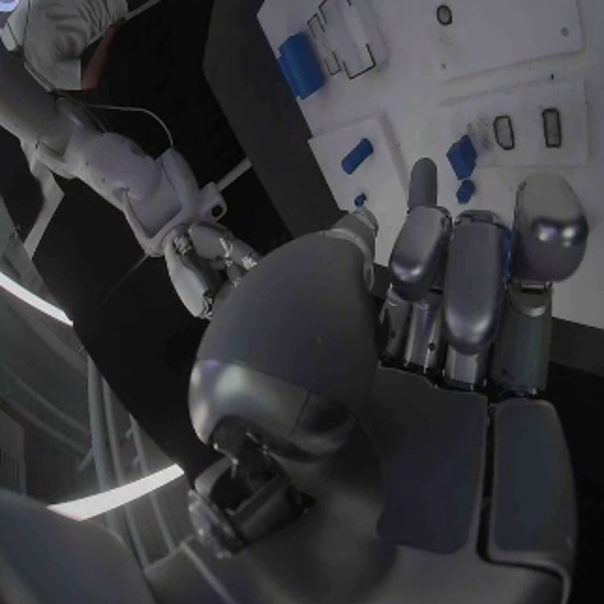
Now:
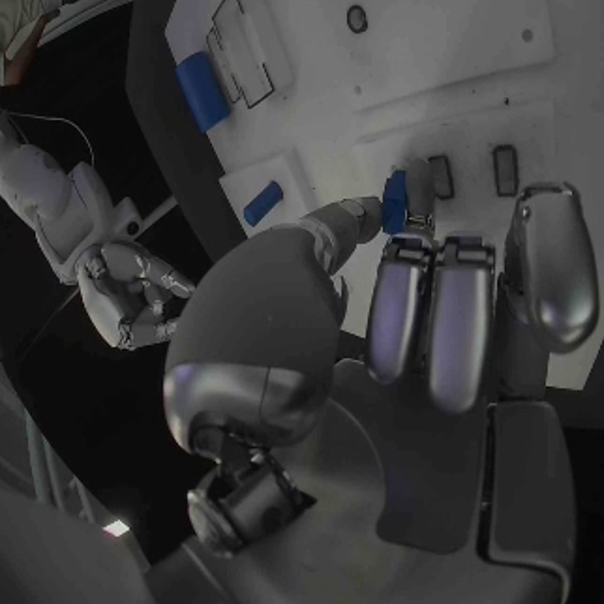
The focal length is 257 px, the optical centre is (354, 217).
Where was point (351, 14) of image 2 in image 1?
[440, 11]
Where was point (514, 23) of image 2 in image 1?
[555, 23]
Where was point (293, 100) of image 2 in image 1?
[387, 73]
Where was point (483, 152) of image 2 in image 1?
[535, 113]
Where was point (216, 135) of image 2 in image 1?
[308, 104]
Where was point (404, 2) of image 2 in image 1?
[479, 6]
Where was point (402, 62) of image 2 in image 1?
[477, 48]
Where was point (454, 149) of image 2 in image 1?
[515, 111]
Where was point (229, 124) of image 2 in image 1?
[323, 94]
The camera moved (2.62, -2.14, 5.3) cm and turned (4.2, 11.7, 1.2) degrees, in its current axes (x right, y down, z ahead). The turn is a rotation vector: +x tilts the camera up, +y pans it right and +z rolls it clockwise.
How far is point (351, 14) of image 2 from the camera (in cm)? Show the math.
In image 1: (440, 11)
Lens distortion: too large to triangulate
Depth by eye: about 11.6 cm
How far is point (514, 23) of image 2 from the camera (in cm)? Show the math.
In image 1: (555, 23)
Lens distortion: too large to triangulate
Depth by eye: about 8.0 cm
